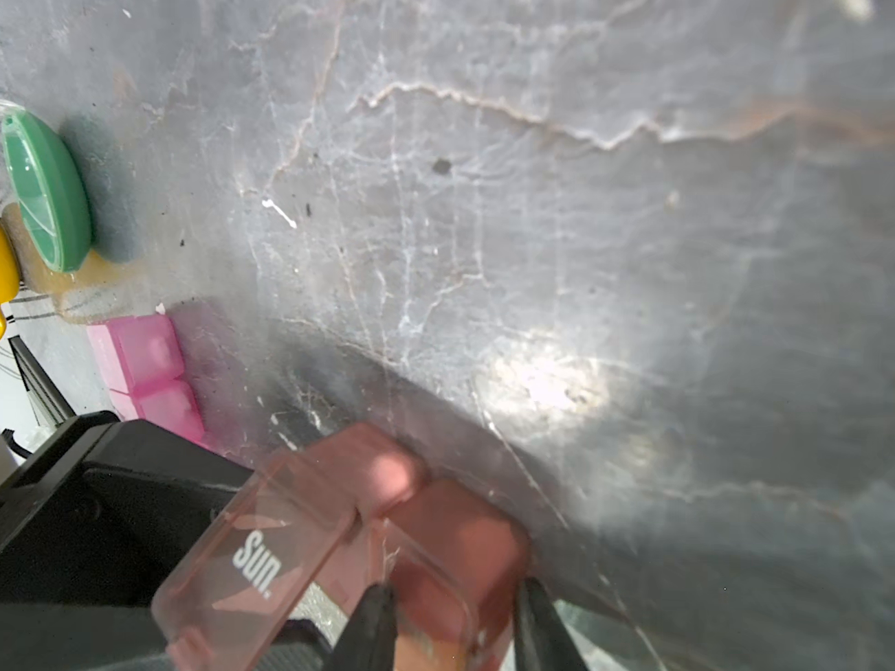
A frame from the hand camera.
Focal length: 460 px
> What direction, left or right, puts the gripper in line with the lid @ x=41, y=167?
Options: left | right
left
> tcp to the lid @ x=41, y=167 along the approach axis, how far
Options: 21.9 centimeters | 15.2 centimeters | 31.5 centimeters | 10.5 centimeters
15.2 centimeters
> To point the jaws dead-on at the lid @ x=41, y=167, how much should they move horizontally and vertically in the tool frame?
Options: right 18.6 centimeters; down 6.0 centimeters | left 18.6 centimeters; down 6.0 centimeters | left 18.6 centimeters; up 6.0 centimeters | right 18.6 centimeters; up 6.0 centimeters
left 18.6 centimeters; up 6.0 centimeters
